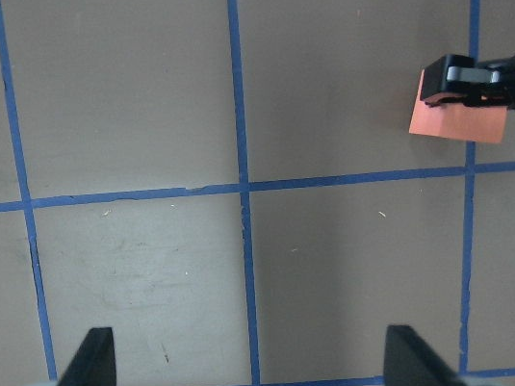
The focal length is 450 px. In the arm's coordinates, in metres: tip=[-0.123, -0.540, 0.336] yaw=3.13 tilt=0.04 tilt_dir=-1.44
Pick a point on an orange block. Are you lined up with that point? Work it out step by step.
Orange block: at (450, 120)
Going straight down, the gripper lands at: (236, 210)
Gap right in the image ≈ 0.194 m
Gap up in the image ≈ 0.087 m
Image right, in the arm's axes = (cos(yaw), sin(yaw)) = (cos(3.13), sin(3.13)) = (-1.000, 0.012)
Image up, in the arm's axes = (-sin(yaw), cos(yaw)) = (-0.012, -1.000)
Move = gap right × image right + gap up × image up = 0.194 × (-1.000, 0.012) + 0.087 × (-0.012, -1.000) = (-0.195, -0.085) m
Goal = tip + move = (-0.123, -0.540) + (-0.195, -0.085) = (-0.318, -0.625) m
Length of the move = √((-0.195)² + (-0.085)²) = 0.213 m
Lined up (within 0.02 m)? 0.213 ≥ 0.02, so no
